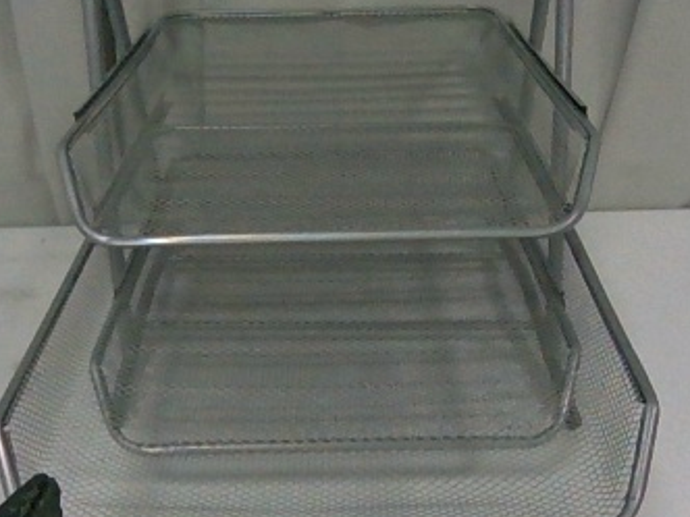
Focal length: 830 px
For this photo, is point (508,341) or point (57,129) closer to the camera? Tell me briefly. Answer: It looks like point (508,341) is nearer.
Point (186,345) — depth (centimetres)? Tell me briefly. Answer: The depth is 56.8 centimetres.
Which of point (231,322) and point (254,428) is at the greater distance from the camera? Tell me briefly. Answer: Point (231,322) is farther.
Relative to the camera, is point (287,63) farther off than point (258,370)? Answer: yep
